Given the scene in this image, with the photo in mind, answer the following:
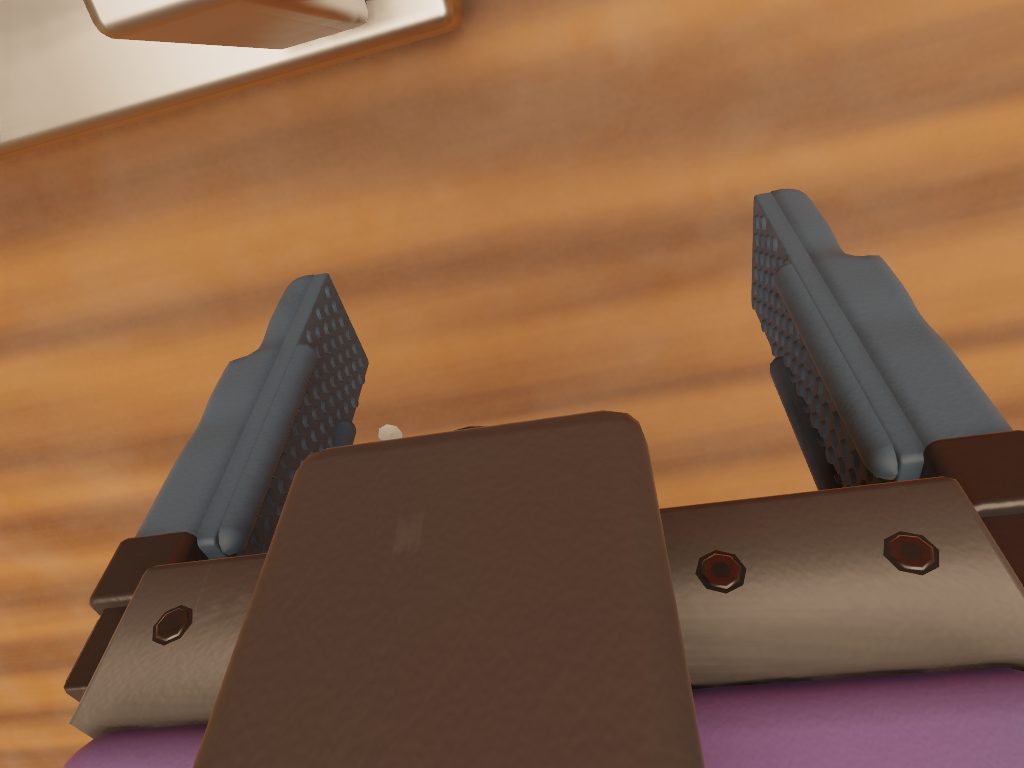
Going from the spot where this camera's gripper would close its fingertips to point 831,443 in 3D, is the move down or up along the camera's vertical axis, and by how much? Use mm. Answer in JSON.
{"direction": "down", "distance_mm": 33}

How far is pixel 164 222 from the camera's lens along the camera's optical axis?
0.732 feet

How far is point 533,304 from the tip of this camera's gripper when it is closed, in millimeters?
68

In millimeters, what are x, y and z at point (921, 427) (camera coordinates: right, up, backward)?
(53, -6, -86)

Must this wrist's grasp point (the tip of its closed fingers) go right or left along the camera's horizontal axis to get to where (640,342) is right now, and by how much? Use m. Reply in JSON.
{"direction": "right", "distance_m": 0.037}

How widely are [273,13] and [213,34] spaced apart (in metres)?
0.014

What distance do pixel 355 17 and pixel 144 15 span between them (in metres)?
0.064

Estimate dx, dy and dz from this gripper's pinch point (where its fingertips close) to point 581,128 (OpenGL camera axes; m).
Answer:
(0.014, 0.054, -0.043)

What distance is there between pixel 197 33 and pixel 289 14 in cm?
1.8

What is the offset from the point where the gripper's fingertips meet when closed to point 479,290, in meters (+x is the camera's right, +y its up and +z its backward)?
(-0.018, 0.009, -0.068)

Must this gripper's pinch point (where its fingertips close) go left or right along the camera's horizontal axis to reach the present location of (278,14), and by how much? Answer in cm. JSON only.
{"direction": "left", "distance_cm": 5.1}

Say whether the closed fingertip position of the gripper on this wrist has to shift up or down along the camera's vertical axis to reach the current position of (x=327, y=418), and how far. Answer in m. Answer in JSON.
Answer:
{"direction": "down", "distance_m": 0.030}

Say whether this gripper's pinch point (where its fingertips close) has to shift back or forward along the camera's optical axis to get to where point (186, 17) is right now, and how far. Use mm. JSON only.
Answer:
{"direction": "back", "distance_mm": 47}

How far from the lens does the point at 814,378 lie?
116mm

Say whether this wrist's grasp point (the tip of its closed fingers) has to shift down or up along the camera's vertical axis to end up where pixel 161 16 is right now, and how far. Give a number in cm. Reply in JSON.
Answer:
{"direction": "up", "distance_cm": 3.7}

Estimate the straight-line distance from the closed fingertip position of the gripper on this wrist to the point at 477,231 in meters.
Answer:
0.067

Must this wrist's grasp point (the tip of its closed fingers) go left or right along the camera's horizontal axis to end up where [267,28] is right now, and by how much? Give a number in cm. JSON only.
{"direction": "left", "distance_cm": 5.8}

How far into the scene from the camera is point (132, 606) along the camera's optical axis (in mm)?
79

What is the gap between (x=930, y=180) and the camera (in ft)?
0.650

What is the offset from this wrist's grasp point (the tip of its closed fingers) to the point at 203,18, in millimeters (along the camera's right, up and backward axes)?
(-59, 39, 43)
